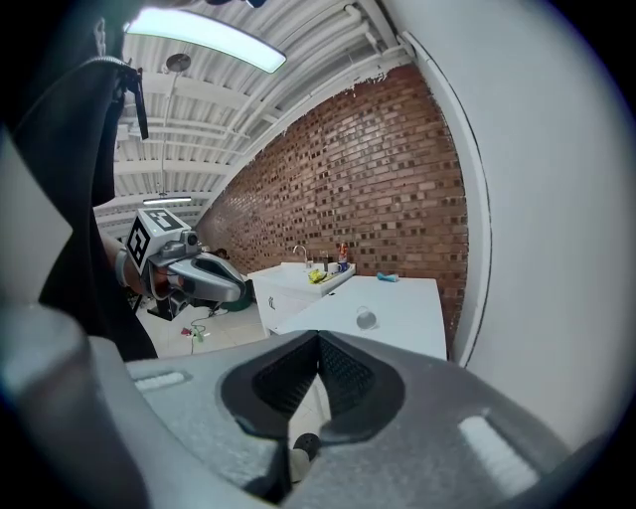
<question>Estimate the camera's range to the surface at (x=256, y=379). Give it in inches.</question>
<answer>In this image, the depth of the surface at (x=256, y=379) is roughly 2.0 inches.</answer>
<question>What's the distance from my viewpoint to the surface at (x=327, y=274) (inches)?</question>
<answer>Measured from the camera, the surface at (x=327, y=274) is 45.5 inches away.</answer>
<question>Relative to the camera, is the surface at (x=278, y=379) nearer than the surface at (x=318, y=342)? Answer yes or no.</question>
<answer>yes</answer>
